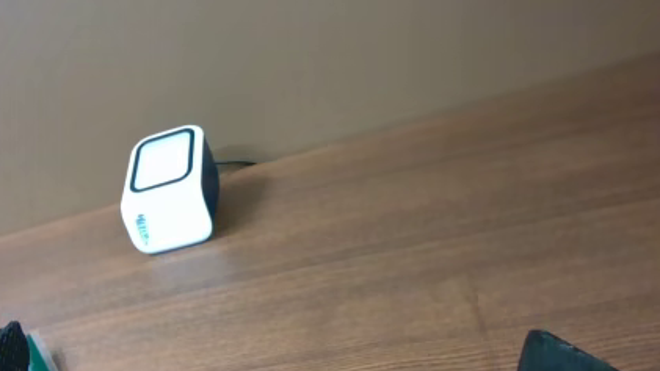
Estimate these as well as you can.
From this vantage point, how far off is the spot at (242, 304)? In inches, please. 16.2 in
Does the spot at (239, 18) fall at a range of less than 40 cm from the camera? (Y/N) N
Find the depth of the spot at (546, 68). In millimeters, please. 607 mm
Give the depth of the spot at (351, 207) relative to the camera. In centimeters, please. 49.3 cm
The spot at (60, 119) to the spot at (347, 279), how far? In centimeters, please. 42.8 cm
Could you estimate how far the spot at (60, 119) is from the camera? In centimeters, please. 59.9 cm
